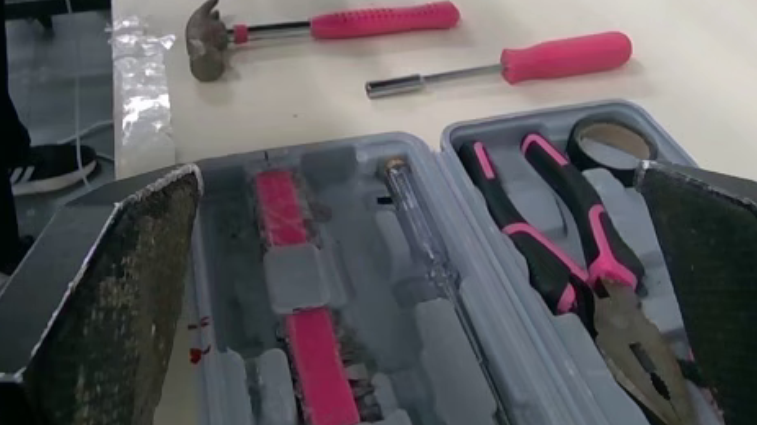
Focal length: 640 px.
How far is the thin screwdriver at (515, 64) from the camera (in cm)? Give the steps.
Physical size ≈ 16.2 cm
Endpoints: (367, 88), (631, 47)
Size in pixels = √((631 - 367)² + (88 - 47)²) = 267 px
Distance = focal length · physical size / size in pixels = 640 · 16.2 / 267 = 38.8 cm
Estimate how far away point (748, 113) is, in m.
0.373
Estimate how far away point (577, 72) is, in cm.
38.4
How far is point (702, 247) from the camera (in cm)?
8.3
